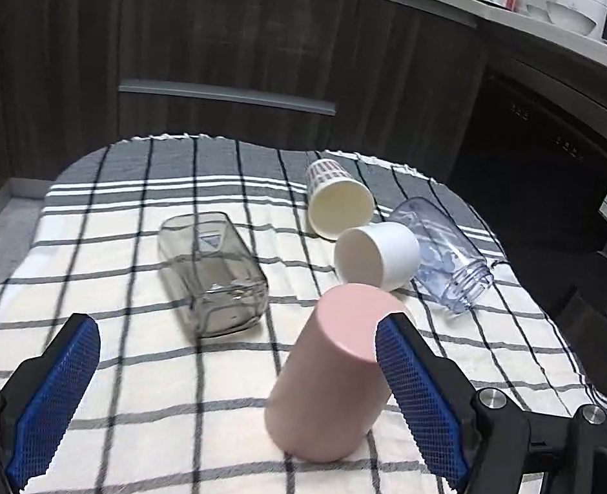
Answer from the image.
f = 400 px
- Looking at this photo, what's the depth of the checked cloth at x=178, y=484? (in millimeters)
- Approx. 204 millimetres.
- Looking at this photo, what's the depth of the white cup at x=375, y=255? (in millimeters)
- Approx. 347 millimetres.
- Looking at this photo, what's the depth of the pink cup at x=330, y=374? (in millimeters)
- Approx. 198 millimetres.
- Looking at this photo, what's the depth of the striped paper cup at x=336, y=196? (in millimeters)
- Approx. 420 millimetres.
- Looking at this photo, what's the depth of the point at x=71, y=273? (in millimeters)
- Approx. 312 millimetres.
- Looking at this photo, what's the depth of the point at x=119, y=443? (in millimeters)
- Approx. 213 millimetres.
